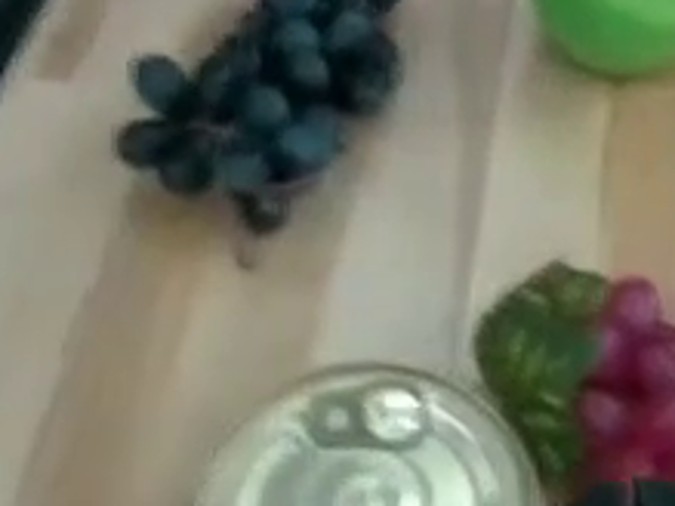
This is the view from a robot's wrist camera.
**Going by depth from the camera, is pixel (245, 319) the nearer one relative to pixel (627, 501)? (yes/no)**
No

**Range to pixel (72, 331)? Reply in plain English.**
Pixel (72, 331) appears at a camera distance of 35 cm.

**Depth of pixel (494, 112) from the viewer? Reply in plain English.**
The scene depth at pixel (494, 112) is 41 cm.

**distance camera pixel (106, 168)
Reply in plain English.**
The distance from the camera to pixel (106, 168) is 39 cm.

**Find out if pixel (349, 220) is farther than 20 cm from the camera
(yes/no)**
Yes

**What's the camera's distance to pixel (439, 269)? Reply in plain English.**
Pixel (439, 269) is at a depth of 36 cm.

